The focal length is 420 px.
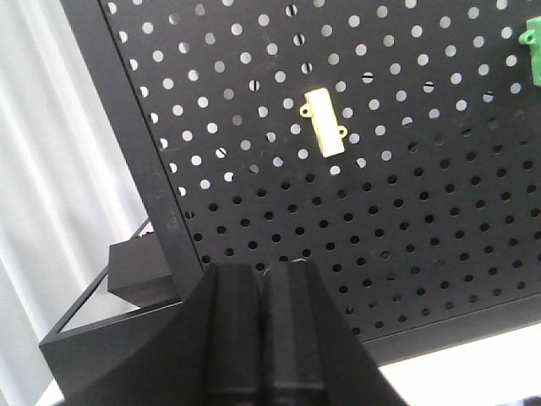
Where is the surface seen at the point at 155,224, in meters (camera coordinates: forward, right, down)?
(0.261, -0.067, 0.025)

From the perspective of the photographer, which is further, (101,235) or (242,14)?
(101,235)

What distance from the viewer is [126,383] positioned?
6.3 cm

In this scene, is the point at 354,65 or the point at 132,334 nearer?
the point at 354,65

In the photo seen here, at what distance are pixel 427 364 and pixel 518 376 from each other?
53 mm

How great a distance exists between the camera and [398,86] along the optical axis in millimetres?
240

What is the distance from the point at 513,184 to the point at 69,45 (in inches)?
36.66

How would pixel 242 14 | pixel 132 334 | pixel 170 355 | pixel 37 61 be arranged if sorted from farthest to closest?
1. pixel 37 61
2. pixel 132 334
3. pixel 242 14
4. pixel 170 355

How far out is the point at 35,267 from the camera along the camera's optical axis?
105.2 cm

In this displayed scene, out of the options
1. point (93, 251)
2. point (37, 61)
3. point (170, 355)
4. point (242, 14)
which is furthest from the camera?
point (93, 251)

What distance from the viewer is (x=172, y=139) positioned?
0.248m

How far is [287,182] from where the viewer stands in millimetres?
256

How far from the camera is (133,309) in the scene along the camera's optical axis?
1.109 feet

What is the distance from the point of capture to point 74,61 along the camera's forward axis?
3.051 ft

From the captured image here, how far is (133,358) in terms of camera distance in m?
0.071

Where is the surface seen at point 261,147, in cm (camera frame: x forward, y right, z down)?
(25.0, 0.0, -2.2)

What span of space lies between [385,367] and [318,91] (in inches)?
7.55

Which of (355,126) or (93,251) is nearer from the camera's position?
(355,126)

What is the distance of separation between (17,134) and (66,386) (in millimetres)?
803

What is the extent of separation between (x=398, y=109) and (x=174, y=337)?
0.206 m

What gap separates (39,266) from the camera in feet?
3.460

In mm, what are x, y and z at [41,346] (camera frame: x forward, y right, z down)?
(319, -168, 123)

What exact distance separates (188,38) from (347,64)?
3.57 inches
